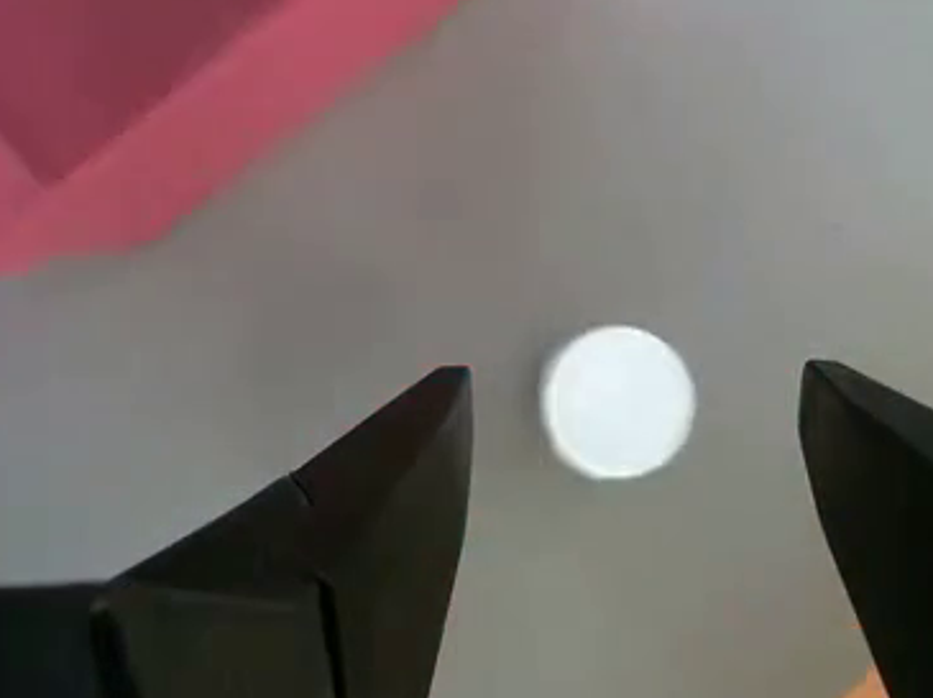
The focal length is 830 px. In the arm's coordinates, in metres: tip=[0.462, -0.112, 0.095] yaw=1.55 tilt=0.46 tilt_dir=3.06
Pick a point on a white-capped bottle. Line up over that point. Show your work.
White-capped bottle: pixel (619, 405)
Spot straight below the gripper: (608, 377)
Gap right in the picture ≈ 0.002 m
Gap up in the picture ≈ -0.007 m
Picture right, in the arm's axes = (cos(yaw), sin(yaw)) = (cos(1.55), sin(1.55)) = (0.021, 1.000)
Picture up, in the arm's axes = (-sin(yaw), cos(yaw)) = (-1.000, 0.021)
Move = gap right × picture right + gap up × picture up = 0.002 × (0.021, 1.000) + (-0.007) × (-1.000, 0.021) = (0.007, 0.002) m
Goal = tip + move = (0.462, -0.112) + (0.007, 0.002) = (0.469, -0.110) m
Length of the move = √(0.007² + 0.002²) = 0.007 m
Already lined up (within 0.02 m)? 0.007 < 0.02, so yes
